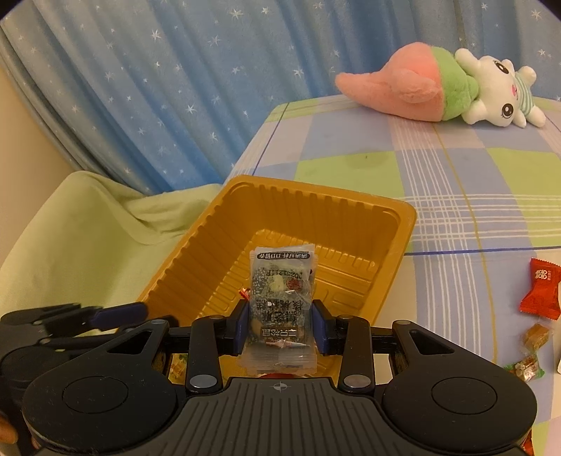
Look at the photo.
The distance from the camera to pixel <407, 233> comes out to 18.6 cm.
The depth of pixel <460, 175> is 27.1 cm.
From the camera's viewpoint, the closer of pixel <245, 180> and pixel <244, 72> is pixel <245, 180>.
Pixel <393, 247> sits 18.3 cm from the camera.
The distance from the camera to pixel <151, 85> is 67.8 cm.
